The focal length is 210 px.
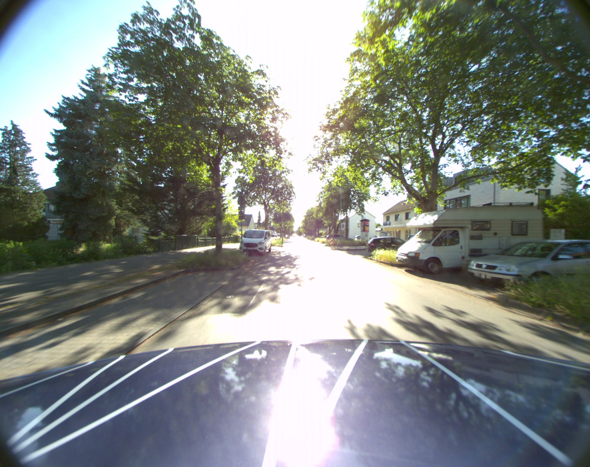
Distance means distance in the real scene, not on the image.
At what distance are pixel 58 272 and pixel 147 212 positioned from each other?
8824 mm

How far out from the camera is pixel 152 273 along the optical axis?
782 centimetres

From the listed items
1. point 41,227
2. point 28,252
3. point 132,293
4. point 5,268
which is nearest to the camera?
point 132,293

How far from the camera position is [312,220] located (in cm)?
7188

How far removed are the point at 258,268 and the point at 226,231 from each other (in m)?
27.9

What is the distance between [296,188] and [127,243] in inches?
651

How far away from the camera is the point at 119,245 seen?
1292 centimetres

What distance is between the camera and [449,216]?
26.8 ft

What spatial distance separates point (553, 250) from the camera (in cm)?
591

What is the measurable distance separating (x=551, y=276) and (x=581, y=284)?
1.64m

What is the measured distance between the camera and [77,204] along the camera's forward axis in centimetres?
1678

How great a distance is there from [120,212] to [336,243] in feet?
77.4

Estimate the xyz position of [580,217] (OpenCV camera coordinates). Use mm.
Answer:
(21961, -1422, 16007)

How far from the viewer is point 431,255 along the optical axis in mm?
8396

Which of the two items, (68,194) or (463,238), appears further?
(68,194)

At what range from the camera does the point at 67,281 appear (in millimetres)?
6410

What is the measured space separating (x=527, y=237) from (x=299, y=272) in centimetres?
907

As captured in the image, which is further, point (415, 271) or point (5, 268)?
point (415, 271)

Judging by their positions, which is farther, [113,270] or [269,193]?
[269,193]

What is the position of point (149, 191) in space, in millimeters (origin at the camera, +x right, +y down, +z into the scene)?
(-10134, -3076, 14296)

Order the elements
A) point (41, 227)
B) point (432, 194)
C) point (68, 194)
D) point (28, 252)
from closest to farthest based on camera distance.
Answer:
point (28, 252), point (432, 194), point (68, 194), point (41, 227)

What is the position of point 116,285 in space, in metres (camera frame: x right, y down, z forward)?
(-5.24, 1.44, 6.05)

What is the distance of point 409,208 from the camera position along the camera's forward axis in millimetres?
36090
